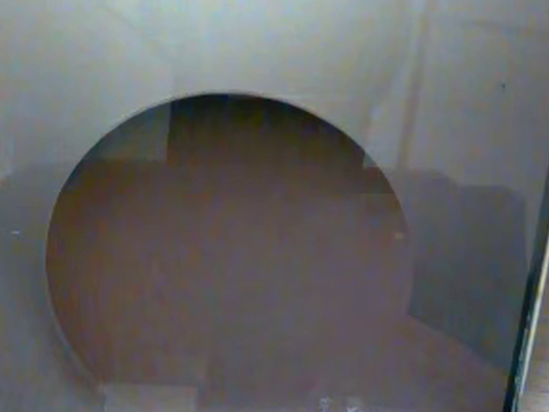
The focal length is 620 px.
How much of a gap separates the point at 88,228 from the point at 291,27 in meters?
0.03

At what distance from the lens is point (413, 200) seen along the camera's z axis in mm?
77

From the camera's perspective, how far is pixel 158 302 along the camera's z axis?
0.253 ft

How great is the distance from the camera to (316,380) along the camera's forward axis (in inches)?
3.23

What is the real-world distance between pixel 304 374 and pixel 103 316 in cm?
2.8

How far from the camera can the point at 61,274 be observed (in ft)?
0.25

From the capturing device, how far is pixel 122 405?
8.1cm

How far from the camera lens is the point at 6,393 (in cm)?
8.0

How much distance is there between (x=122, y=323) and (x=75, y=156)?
0.073 ft

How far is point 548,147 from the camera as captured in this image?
77 millimetres

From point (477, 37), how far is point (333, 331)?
0.04 metres

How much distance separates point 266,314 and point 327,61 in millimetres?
32

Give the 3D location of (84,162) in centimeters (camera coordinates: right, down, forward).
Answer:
(-2.3, -0.5, 7.2)

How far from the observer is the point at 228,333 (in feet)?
0.26

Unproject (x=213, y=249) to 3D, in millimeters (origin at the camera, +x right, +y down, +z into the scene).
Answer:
(-8, 5, 76)

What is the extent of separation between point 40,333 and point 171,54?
0.04 meters

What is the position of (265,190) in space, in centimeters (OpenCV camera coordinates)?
(-0.1, -0.2, 7.4)

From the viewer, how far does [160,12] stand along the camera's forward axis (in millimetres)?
68
